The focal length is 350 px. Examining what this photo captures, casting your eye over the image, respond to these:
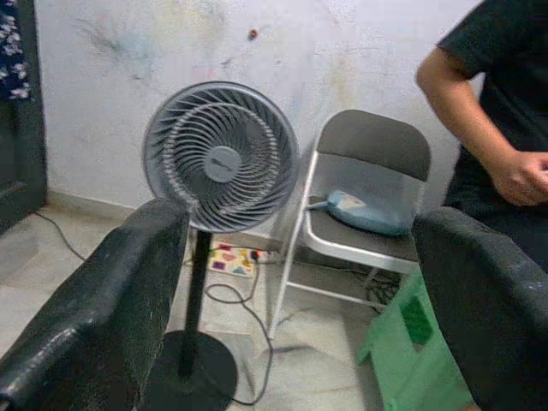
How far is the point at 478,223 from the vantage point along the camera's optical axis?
8.4 centimetres

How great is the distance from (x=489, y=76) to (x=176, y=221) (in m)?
0.828

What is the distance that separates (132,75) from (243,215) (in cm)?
90.1

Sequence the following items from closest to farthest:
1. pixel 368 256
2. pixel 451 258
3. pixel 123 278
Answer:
pixel 123 278 < pixel 451 258 < pixel 368 256

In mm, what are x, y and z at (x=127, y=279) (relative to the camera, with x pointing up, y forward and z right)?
(-14, 62, -26)

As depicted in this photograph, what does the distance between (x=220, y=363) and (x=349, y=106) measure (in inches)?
37.43

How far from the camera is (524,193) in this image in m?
0.603

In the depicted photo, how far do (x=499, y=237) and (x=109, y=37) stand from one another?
1400 millimetres

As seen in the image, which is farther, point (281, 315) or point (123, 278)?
point (281, 315)

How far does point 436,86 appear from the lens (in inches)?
28.55

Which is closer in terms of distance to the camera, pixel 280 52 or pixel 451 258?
pixel 451 258

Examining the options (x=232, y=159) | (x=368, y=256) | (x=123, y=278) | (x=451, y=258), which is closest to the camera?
(x=123, y=278)

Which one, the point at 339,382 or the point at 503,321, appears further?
the point at 339,382

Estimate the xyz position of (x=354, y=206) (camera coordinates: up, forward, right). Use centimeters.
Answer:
(-1.0, 106.2, 24.9)

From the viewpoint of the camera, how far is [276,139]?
59.1 cm

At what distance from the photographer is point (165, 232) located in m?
0.078

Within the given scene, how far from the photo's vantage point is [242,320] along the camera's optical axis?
3.767ft

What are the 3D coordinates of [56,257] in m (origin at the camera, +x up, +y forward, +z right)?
(-0.183, 1.192, -0.740)

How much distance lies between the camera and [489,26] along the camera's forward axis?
64.2 centimetres

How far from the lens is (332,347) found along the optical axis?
1.130m

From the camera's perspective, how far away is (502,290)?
0.064 meters

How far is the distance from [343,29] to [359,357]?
1066 mm

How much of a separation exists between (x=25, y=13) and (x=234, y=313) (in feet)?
3.895
